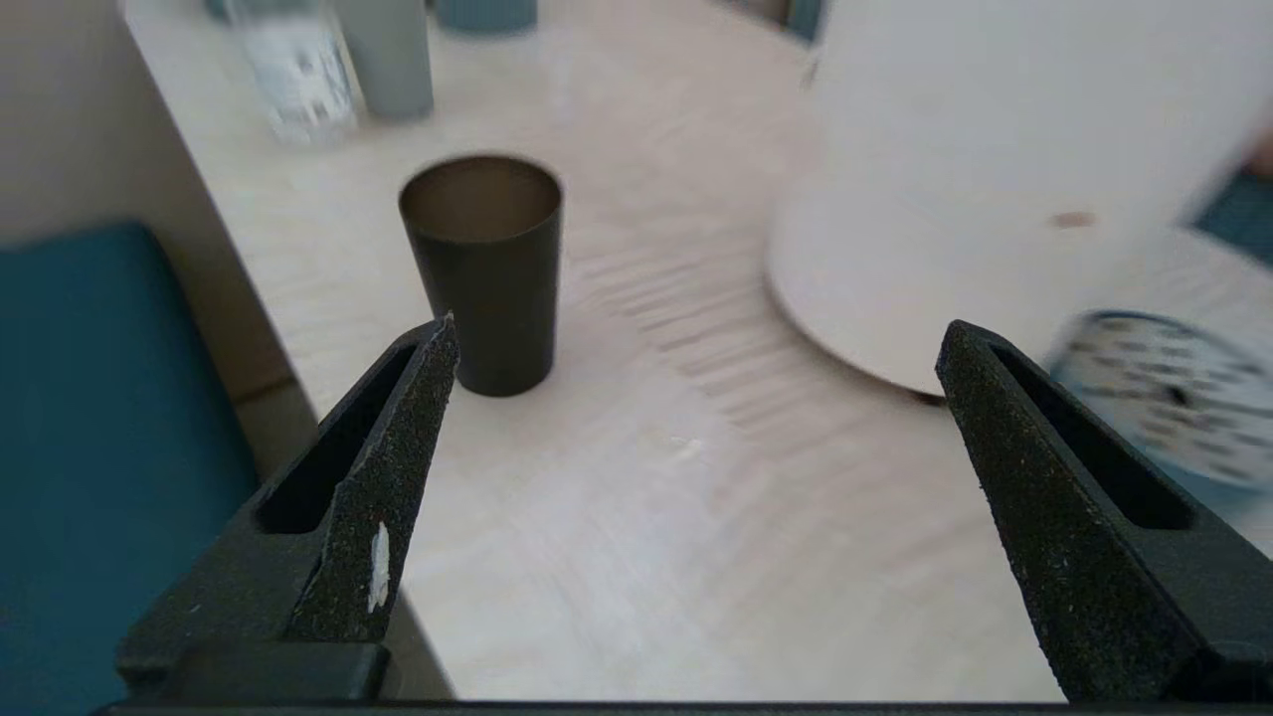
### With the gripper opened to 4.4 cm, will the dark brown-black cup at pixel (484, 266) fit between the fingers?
No.

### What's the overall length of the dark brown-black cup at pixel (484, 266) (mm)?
Approximately 128 mm.

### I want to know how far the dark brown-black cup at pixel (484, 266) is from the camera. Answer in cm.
Maybe 29.8 cm.

